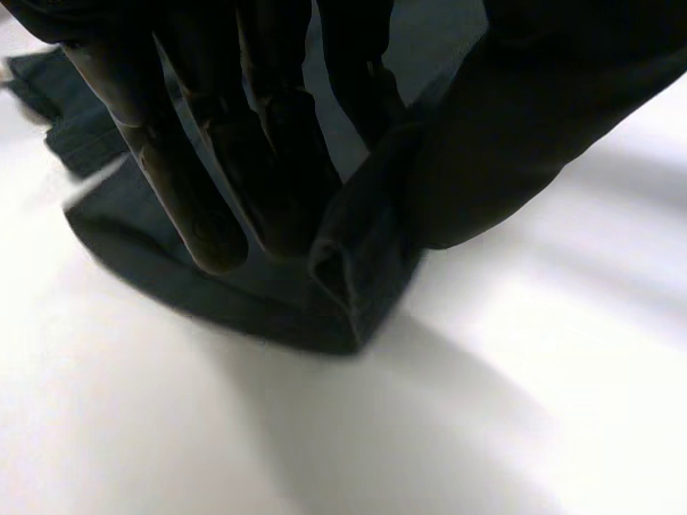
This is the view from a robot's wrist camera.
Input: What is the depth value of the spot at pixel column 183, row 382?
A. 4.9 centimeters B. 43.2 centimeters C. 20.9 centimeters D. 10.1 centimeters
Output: C
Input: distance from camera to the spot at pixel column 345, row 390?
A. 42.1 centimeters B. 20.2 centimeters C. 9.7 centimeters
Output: B
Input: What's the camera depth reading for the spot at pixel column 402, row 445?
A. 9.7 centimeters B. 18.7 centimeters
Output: B
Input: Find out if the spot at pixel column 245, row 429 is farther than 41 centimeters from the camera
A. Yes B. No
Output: B
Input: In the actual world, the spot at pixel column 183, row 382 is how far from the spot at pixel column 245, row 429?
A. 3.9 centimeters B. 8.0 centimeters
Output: A
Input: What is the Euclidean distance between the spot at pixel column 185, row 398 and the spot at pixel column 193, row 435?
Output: 1.8 centimeters
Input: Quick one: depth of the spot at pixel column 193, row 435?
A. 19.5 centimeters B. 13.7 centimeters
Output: A
